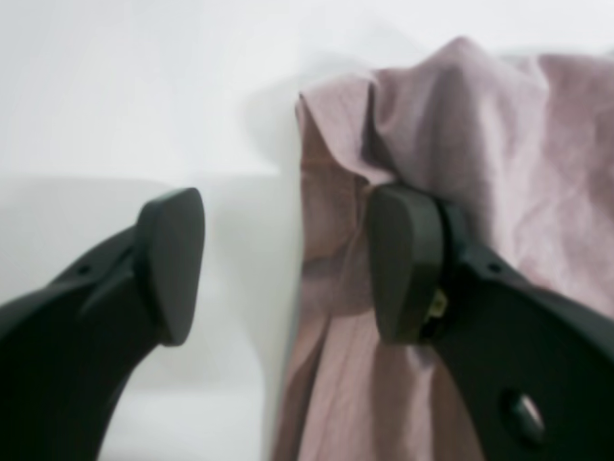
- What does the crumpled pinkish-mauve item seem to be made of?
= It seems to be made of soft fabric.
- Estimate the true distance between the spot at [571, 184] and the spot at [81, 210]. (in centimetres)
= 16
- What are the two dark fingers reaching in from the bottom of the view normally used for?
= Gripping and picking things up
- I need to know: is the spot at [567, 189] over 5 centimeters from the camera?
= Yes
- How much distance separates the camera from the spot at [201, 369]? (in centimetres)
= 14
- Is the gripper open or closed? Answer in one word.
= Open
